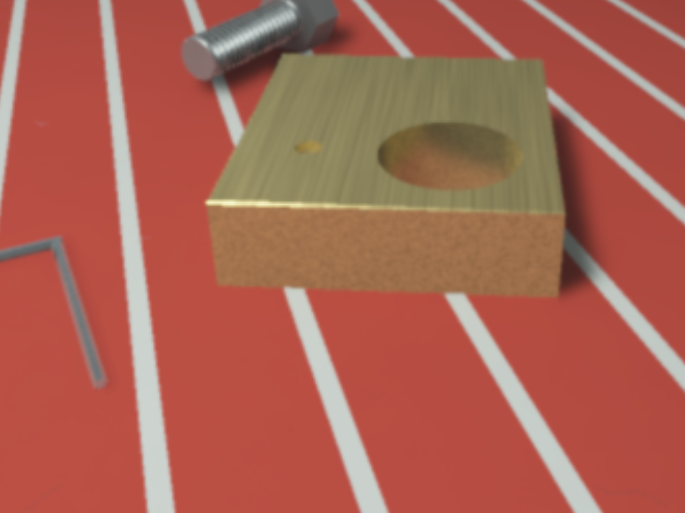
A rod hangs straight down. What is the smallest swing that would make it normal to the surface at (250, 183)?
about 0°

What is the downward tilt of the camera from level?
about 34°

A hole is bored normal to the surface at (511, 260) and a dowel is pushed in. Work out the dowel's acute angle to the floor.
about 0°

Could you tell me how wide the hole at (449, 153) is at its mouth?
about 0.04 metres

